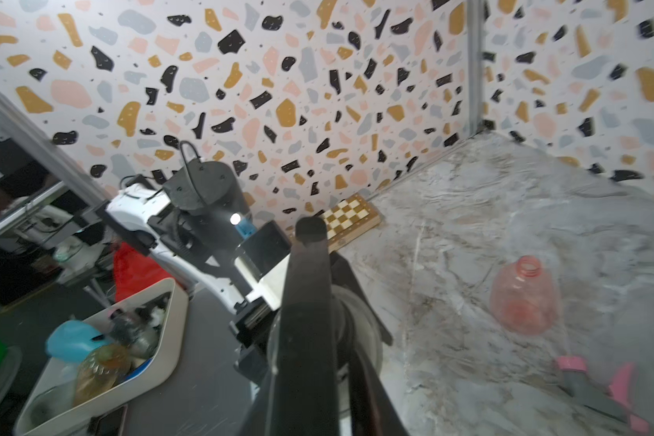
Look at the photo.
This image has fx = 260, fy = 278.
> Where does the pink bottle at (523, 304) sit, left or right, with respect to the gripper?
right
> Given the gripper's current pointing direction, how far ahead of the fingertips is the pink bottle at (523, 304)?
23.2 cm
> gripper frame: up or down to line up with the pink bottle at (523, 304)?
down
